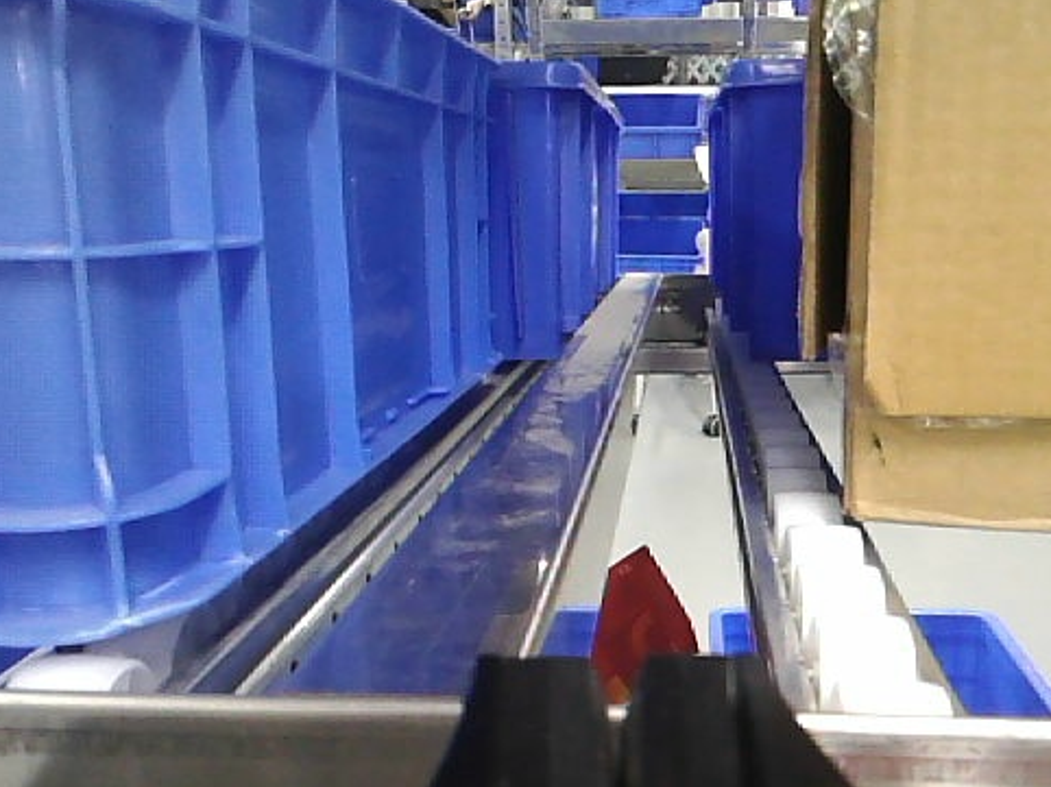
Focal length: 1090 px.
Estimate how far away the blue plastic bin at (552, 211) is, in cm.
61.2
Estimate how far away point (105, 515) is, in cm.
22.6
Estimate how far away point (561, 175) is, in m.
0.634
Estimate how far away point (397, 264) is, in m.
0.435
